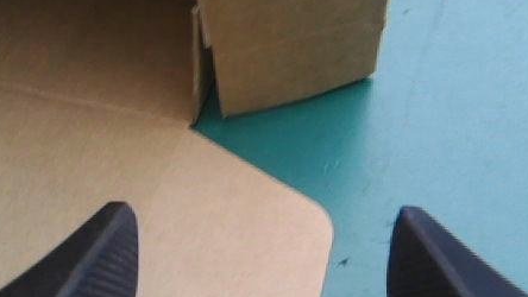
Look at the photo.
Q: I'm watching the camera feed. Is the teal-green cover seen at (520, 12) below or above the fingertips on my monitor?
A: above
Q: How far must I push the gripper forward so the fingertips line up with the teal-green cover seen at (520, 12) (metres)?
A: 0.287 metres
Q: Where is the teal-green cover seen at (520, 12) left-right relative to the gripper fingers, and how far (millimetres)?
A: 174 millimetres to the right
